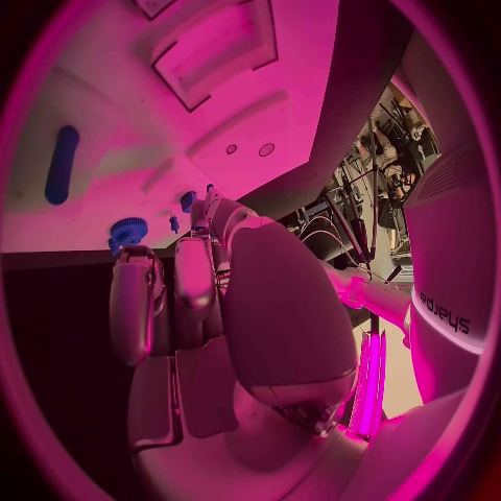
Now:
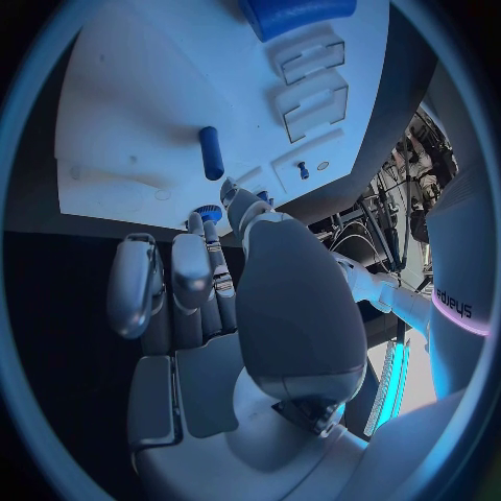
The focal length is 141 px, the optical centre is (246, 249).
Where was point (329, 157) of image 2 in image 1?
[271, 136]
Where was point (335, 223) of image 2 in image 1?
[301, 218]
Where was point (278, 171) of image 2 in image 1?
[197, 162]
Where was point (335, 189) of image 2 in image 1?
[292, 181]
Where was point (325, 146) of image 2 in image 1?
[262, 119]
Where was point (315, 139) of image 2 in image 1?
[244, 108]
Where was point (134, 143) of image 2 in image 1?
out of view
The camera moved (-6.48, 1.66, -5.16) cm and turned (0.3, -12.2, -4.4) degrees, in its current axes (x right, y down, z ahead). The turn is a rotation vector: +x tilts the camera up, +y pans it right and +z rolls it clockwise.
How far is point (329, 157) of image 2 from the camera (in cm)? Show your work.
Match in image 1: (271, 136)
Lens distortion: too large to triangulate
Estimated depth ≈ 19.0 cm
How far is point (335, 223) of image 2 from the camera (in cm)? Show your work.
Match in image 1: (301, 218)
Lens distortion: too large to triangulate
Estimated depth ≈ 122.1 cm
